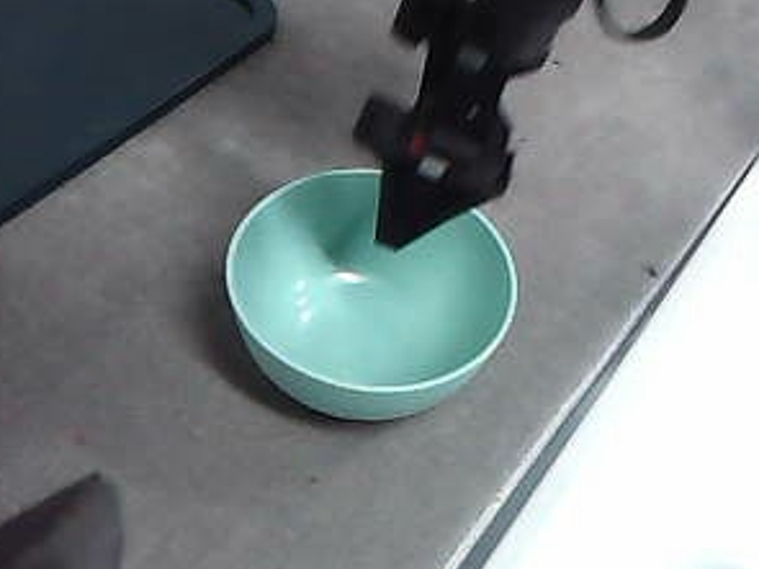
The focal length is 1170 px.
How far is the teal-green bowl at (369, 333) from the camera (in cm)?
50.3
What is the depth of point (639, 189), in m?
0.644
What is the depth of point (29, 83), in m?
0.584
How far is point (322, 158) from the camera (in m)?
0.603
